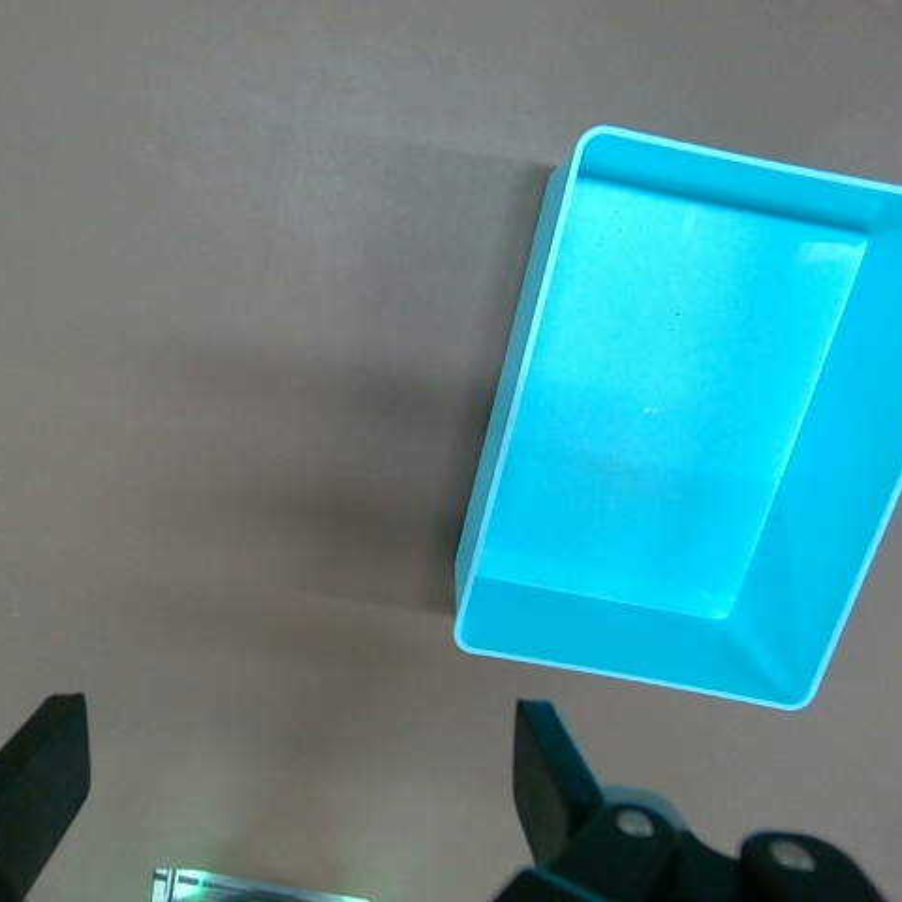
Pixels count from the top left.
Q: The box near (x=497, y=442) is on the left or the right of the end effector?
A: right
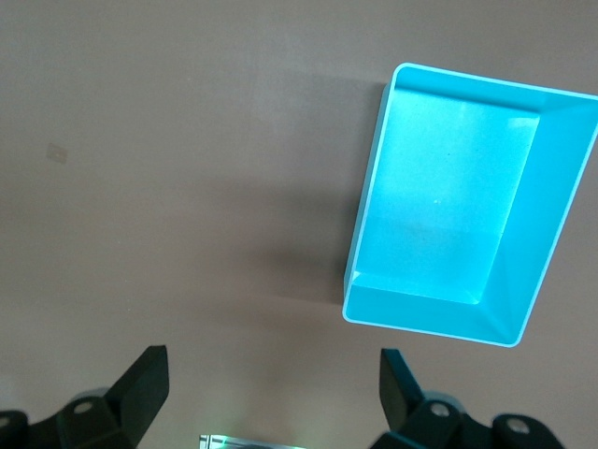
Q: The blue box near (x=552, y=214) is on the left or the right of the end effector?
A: right
